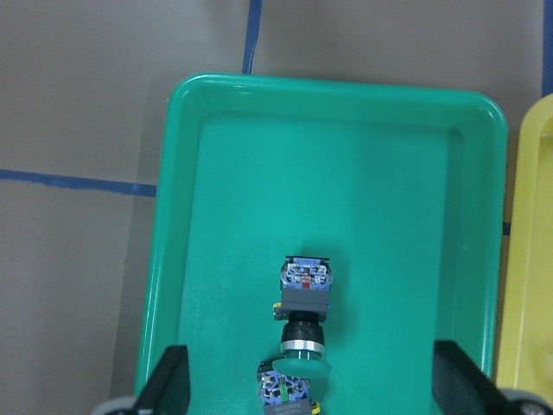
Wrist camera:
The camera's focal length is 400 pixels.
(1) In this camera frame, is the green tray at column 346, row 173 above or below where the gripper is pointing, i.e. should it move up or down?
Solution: Up.
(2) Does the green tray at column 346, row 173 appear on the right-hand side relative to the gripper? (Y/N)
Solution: Y.
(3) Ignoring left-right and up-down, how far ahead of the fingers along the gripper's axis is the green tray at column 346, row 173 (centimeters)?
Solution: Approximately 16.7 centimeters.
